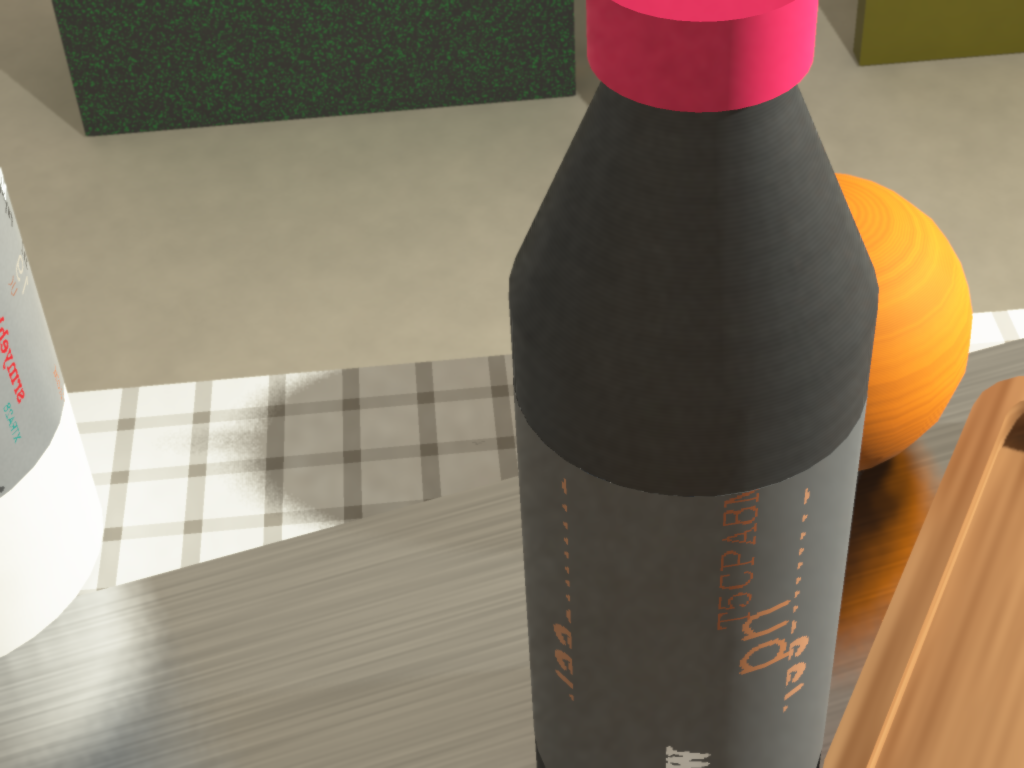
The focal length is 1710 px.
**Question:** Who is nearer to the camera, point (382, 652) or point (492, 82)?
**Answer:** point (382, 652)

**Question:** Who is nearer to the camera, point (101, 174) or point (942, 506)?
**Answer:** point (942, 506)

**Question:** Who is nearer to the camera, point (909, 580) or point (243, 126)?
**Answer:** point (909, 580)

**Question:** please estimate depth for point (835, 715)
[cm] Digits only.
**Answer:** 34.3

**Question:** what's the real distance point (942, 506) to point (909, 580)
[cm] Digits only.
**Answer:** 2.3

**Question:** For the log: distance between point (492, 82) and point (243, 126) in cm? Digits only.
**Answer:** 30.6

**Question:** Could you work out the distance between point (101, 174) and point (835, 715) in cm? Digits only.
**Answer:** 178.5

